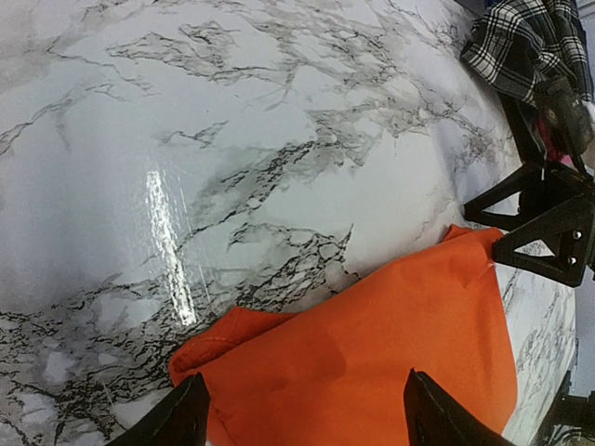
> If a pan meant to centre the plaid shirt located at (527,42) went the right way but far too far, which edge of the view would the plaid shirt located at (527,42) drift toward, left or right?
Left
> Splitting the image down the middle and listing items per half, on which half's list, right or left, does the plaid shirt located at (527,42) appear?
Right
